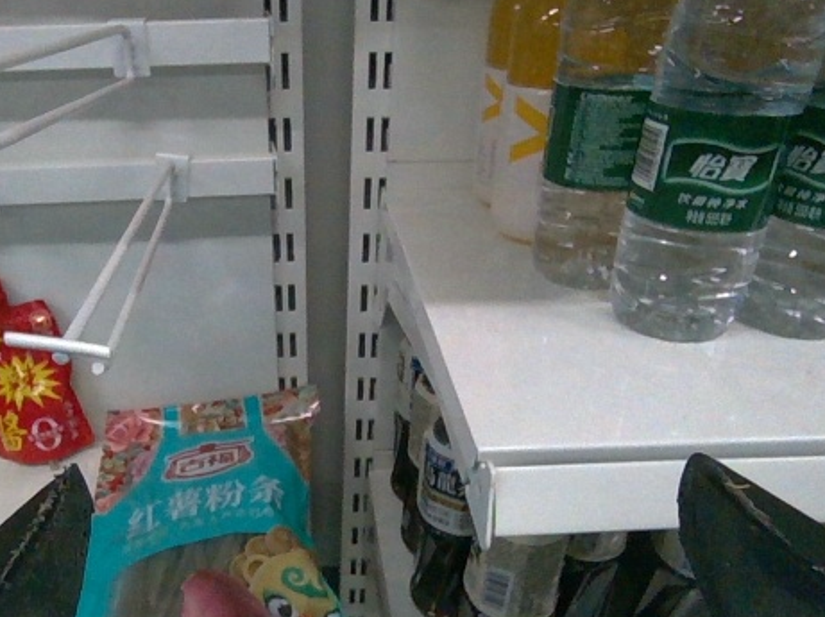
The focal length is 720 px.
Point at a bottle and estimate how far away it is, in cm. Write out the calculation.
Pixel: (741, 56)
Edges: (653, 94), (785, 134)
Size in pixels = sqrt((785 - 653)^2 + (134 - 94)^2) = 138 px
Actual size ≈ 5.9 cm
Depth = focal length * actual size / size in pixels = 720 * 5.9 / 138 = 30.8 cm
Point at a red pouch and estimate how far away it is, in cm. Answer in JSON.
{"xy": [34, 414], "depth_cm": 64.9}
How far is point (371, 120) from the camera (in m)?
0.572
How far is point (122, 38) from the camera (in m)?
0.487
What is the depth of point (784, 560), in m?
0.080
